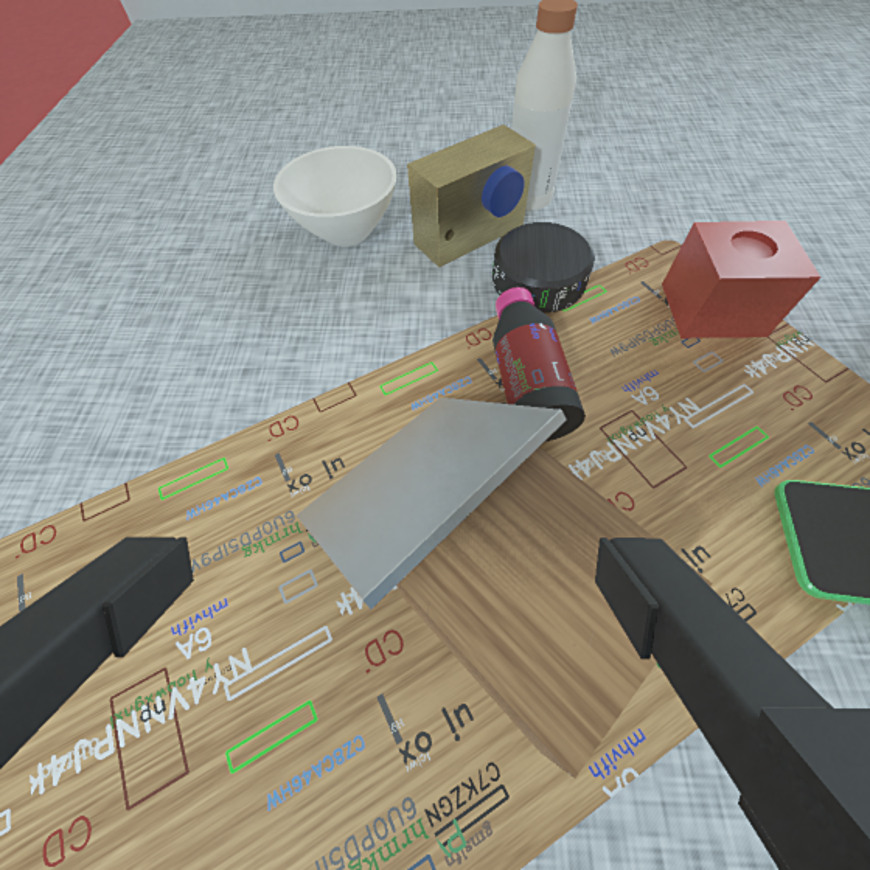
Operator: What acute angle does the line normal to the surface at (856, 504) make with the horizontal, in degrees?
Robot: 90
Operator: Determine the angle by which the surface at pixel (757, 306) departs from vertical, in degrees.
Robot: 0
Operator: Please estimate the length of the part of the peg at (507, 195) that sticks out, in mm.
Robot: 12
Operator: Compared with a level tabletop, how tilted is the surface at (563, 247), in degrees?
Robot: 0
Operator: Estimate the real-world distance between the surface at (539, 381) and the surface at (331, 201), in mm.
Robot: 316
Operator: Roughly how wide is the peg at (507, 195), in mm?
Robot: 39
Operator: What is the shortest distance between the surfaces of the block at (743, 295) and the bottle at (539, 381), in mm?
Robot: 112
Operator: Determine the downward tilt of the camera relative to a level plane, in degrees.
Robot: 60
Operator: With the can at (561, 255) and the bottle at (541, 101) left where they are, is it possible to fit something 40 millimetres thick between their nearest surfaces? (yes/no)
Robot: yes
